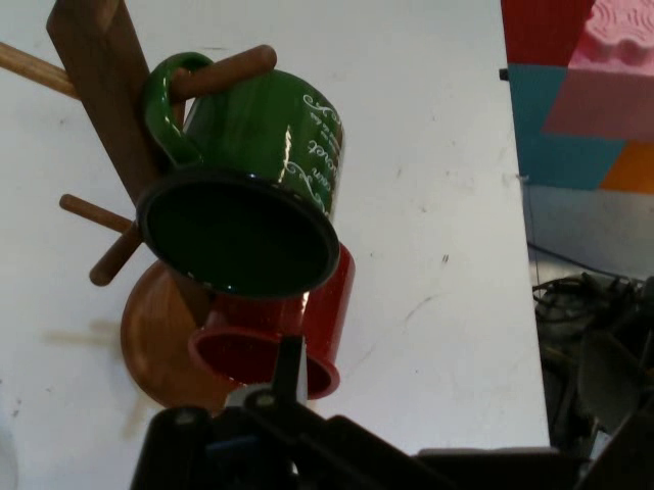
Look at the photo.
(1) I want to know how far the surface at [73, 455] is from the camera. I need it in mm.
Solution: 456 millimeters
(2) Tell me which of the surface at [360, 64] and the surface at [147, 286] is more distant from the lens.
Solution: The surface at [360, 64]
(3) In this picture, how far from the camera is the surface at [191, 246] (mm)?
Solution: 290 millimeters
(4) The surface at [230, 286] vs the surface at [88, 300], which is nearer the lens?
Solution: The surface at [230, 286]
